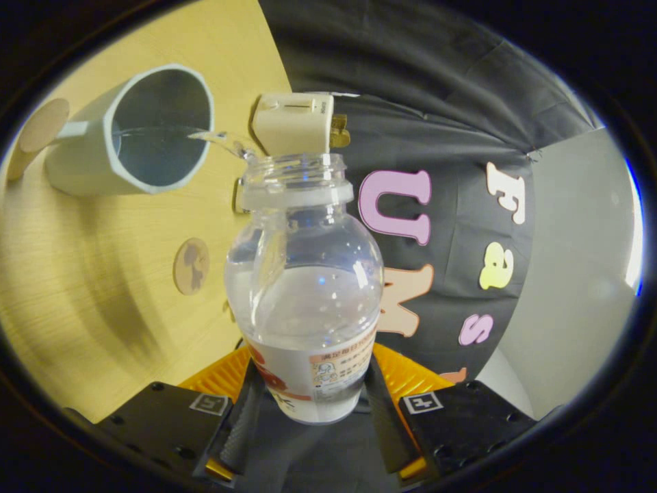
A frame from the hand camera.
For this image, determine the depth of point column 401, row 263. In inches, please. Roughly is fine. 33 inches
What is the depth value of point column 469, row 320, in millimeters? 888 millimeters
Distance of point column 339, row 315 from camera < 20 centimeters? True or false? True
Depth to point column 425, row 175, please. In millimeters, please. 818 millimeters
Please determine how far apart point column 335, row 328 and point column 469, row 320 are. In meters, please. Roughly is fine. 1.13 meters
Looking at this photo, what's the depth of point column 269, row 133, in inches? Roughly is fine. 15 inches
